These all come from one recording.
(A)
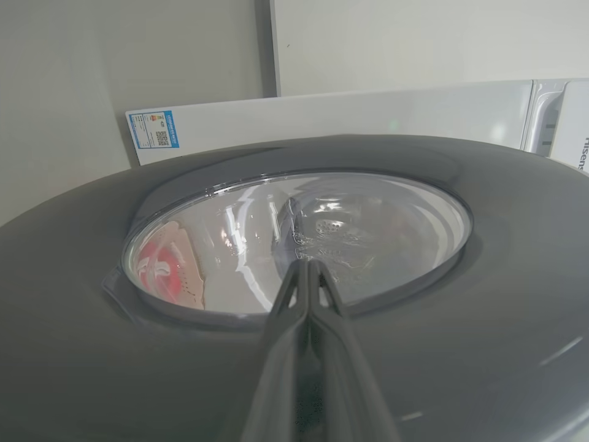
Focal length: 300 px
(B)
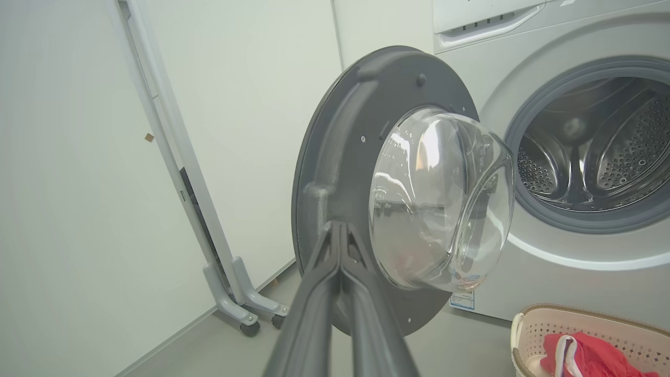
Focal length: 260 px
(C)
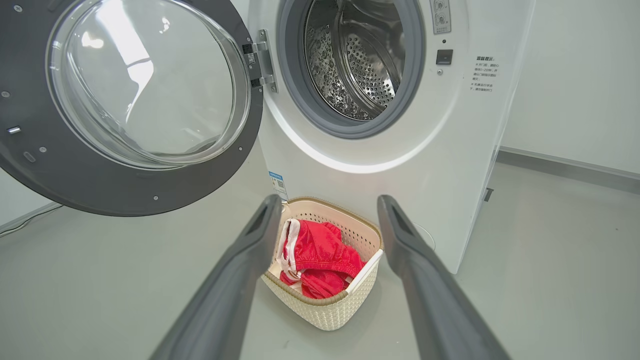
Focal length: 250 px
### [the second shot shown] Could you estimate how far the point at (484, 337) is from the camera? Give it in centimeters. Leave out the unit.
62.5

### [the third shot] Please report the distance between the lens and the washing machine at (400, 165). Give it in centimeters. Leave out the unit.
46.5

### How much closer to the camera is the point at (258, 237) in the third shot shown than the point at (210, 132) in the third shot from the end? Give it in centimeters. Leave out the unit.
43.5

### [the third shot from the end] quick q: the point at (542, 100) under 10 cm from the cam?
no

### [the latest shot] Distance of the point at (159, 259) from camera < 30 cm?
no

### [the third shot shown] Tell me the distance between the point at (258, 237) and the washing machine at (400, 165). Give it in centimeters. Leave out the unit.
42.6

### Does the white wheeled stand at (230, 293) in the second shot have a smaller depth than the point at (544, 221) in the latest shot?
no

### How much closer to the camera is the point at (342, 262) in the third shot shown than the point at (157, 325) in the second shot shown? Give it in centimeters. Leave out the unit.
19.7

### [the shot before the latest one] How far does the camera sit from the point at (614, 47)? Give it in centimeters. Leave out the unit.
37.4

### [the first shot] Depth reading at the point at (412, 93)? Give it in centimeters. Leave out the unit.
38.2

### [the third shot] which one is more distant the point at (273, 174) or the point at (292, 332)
point at (273, 174)

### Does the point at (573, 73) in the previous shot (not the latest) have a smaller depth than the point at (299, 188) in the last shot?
yes

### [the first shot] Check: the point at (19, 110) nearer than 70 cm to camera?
yes

